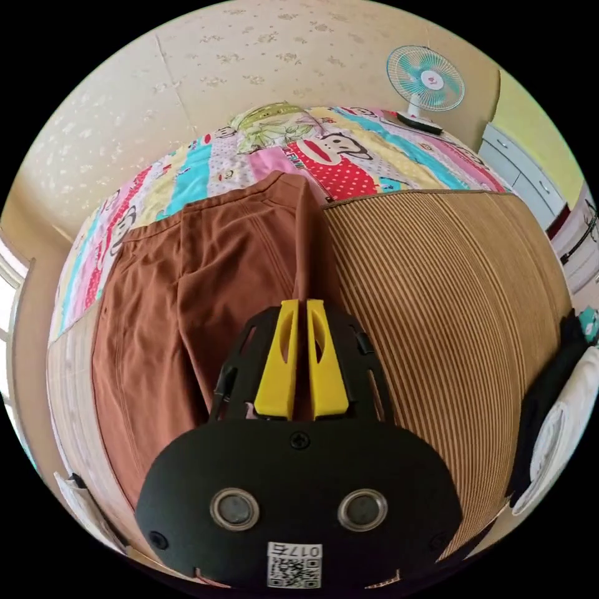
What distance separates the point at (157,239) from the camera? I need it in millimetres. 226 mm
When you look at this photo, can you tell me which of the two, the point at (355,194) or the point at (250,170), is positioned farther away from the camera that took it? the point at (250,170)
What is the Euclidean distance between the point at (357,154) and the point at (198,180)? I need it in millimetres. 364 mm
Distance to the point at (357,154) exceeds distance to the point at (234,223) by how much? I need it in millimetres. 78 mm
